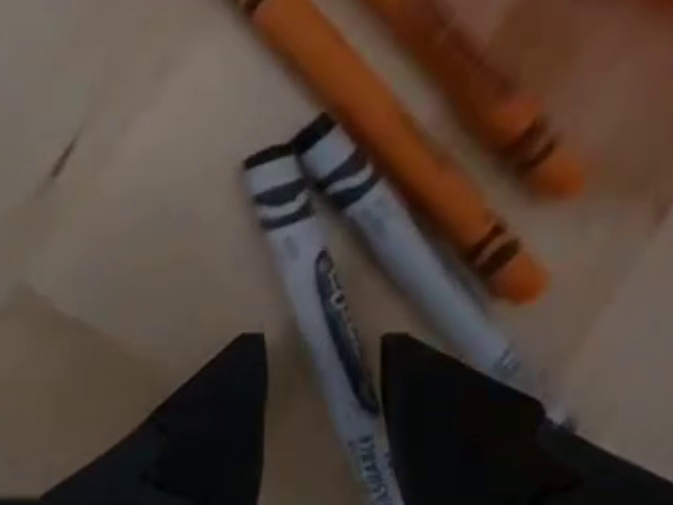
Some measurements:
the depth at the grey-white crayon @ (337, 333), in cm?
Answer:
Approx. 10.6 cm
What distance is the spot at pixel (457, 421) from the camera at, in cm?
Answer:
Approx. 7.5 cm
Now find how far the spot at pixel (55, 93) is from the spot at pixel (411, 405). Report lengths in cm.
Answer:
Approx. 7.0 cm
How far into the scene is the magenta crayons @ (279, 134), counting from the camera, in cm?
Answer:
The camera can't see the magenta crayons from here.
